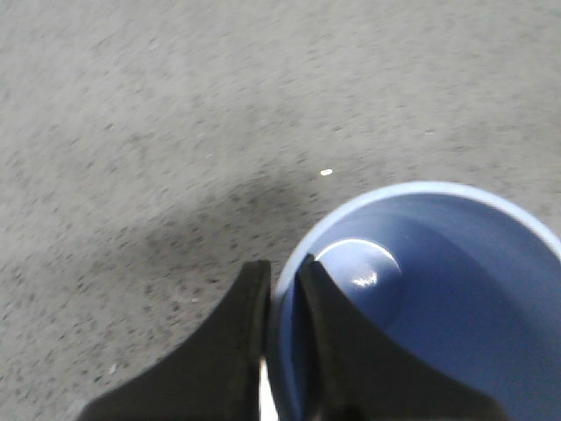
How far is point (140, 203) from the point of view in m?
0.255

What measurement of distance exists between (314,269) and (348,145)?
0.182 metres

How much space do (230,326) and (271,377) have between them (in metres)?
0.028

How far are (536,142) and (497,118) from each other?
3.2 cm

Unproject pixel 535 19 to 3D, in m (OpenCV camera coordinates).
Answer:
(0.192, -0.130, 0.328)

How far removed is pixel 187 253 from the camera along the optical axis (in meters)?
0.253

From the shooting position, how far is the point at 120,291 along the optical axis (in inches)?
9.55

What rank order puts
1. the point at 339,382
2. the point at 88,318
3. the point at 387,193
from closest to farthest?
the point at 339,382, the point at 387,193, the point at 88,318

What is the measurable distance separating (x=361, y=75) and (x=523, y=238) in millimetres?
194

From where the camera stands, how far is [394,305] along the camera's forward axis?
0.188 meters

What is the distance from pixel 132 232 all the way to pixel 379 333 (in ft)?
0.655

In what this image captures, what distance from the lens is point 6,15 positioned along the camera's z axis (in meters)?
0.269

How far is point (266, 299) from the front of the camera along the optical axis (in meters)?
0.105

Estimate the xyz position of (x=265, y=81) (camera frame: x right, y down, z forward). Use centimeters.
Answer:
(-1.1, -7.3, 28.5)

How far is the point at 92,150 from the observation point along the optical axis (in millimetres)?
259

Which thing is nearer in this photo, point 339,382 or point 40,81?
point 339,382

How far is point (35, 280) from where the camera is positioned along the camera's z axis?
0.781 feet

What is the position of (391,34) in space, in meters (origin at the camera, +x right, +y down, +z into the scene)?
(0.078, -0.111, 0.307)

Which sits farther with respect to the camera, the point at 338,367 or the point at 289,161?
the point at 289,161

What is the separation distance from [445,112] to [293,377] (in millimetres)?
245

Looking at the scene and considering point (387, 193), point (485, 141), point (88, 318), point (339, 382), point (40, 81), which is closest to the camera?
point (339, 382)

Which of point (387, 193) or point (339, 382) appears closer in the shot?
point (339, 382)

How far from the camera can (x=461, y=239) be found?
0.148m
